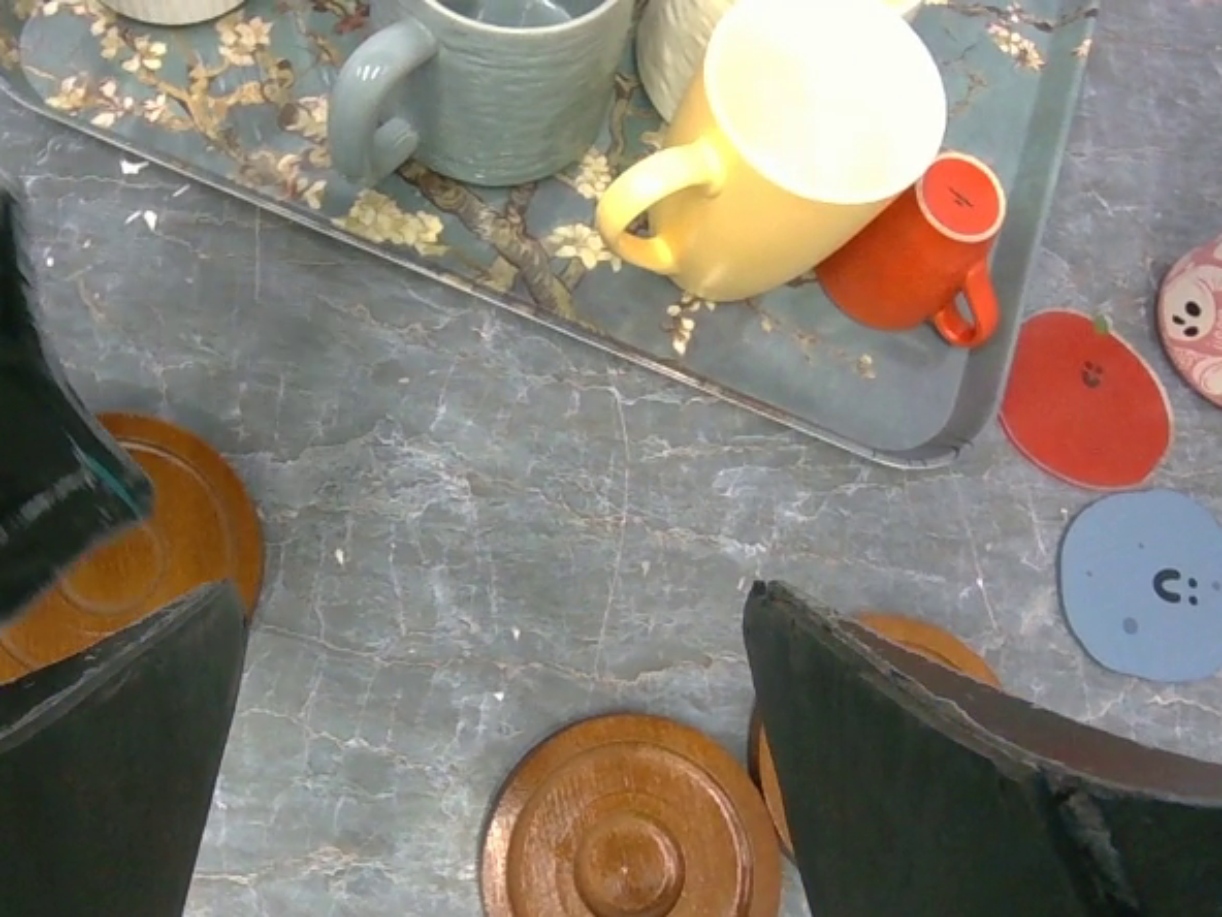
The real-world width of the red coaster at (1086,418) is close to 0.079 meters.
The z-distance from the camera to the tray at (205,98) is 0.372 meters.
